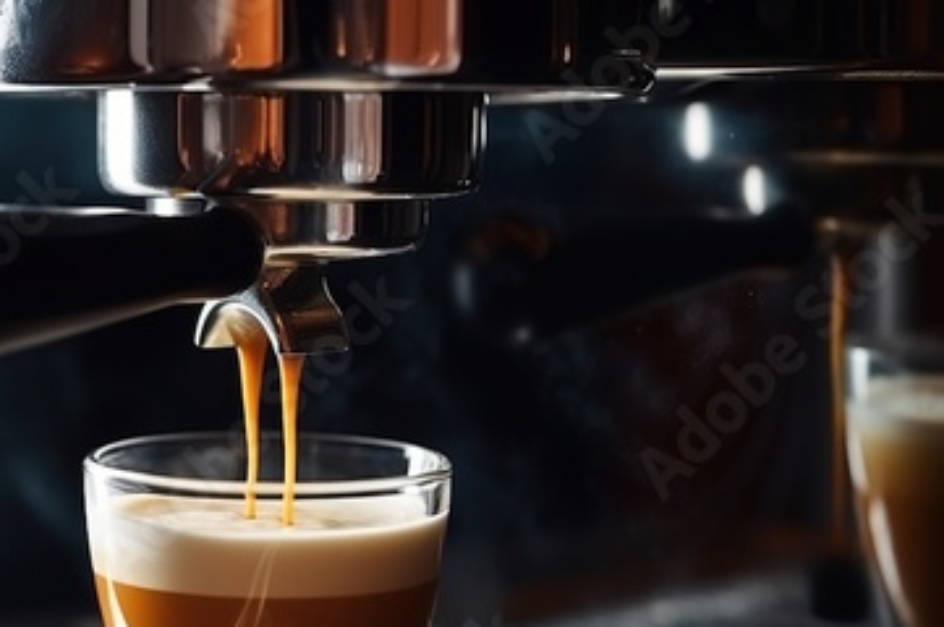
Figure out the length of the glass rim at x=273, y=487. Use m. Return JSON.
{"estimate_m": 0.07}
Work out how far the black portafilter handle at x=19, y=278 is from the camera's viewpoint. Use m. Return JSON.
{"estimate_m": 0.59}
